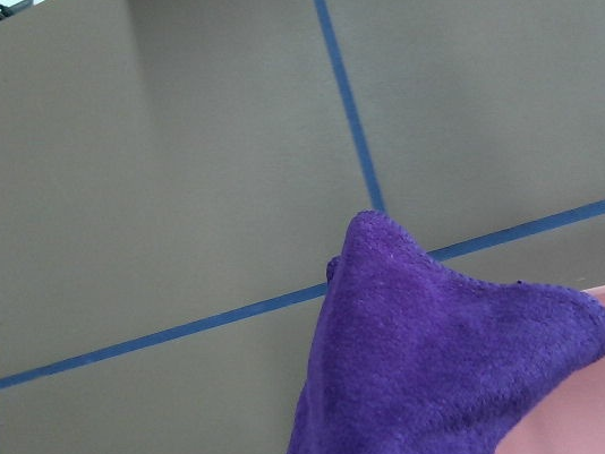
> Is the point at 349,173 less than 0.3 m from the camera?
Nope.
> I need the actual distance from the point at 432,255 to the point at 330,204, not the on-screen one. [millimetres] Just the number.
96
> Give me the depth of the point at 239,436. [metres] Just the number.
0.427
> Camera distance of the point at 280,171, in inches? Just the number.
18.5
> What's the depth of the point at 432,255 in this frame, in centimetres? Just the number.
42.1
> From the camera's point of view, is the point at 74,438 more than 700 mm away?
Nope.
